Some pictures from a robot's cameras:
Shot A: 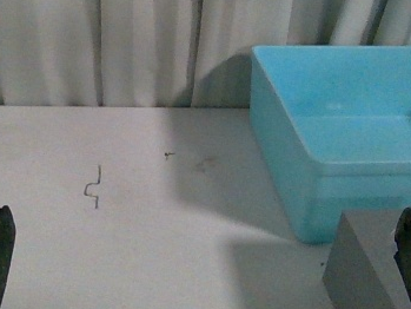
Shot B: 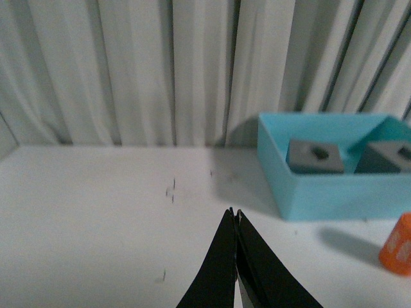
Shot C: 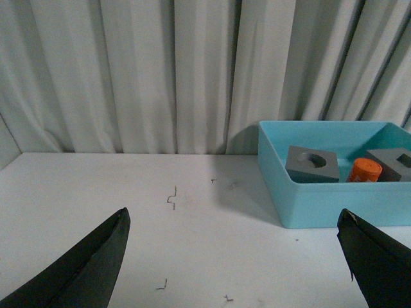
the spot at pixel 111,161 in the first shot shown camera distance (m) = 0.534
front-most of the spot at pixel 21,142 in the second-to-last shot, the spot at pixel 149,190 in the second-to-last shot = spot at pixel 149,190 in the second-to-last shot
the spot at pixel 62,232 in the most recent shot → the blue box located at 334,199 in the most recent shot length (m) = 0.444
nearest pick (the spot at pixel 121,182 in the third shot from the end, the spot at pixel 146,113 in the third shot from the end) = spot at pixel 121,182 in the third shot from the end
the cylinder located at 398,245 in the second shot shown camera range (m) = 0.344
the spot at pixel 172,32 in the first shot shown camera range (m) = 0.565
